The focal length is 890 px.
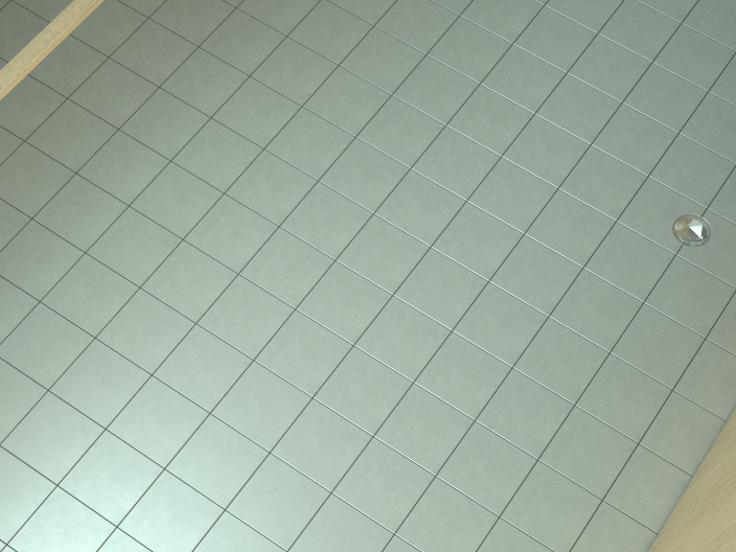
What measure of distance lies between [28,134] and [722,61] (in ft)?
11.6

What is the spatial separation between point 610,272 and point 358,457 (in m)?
1.53

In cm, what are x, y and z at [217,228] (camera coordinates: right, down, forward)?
(-71, -21, 441)

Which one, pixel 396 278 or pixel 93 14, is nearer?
pixel 396 278

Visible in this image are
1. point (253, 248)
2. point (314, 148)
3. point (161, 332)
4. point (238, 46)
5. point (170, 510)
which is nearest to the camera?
point (170, 510)

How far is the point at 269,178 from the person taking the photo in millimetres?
4594

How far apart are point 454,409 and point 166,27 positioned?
101 inches

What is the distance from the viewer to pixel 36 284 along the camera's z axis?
13.7 ft

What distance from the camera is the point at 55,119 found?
15.5 feet

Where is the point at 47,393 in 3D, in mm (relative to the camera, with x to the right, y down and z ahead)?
(-1404, 493, 3860)

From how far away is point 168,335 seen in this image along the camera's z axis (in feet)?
13.4

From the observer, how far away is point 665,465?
3.86m

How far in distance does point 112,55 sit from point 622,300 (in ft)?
9.26

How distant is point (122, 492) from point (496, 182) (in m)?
2.35

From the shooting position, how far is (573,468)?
3.83 metres

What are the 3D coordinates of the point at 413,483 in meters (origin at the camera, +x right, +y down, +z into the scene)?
(0.20, 0.86, 3.74)

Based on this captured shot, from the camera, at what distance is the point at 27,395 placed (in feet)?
12.6

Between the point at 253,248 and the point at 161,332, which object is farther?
the point at 253,248

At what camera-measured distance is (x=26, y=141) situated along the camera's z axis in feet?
15.2

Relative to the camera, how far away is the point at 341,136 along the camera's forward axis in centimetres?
477

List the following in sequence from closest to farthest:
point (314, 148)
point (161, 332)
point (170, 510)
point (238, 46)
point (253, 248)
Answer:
1. point (170, 510)
2. point (161, 332)
3. point (253, 248)
4. point (314, 148)
5. point (238, 46)

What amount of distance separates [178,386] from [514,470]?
1.52 m

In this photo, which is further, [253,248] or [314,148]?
[314,148]
